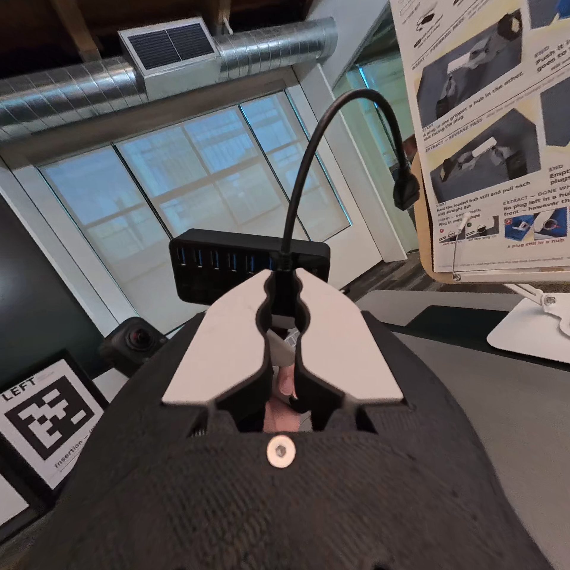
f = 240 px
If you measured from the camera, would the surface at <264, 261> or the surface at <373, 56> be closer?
surface at <264, 261>
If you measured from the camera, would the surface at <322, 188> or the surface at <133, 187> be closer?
surface at <133, 187>
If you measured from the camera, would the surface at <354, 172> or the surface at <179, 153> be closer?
surface at <179, 153>
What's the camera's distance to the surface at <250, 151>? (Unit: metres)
3.08
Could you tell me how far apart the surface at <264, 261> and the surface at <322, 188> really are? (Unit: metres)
3.58
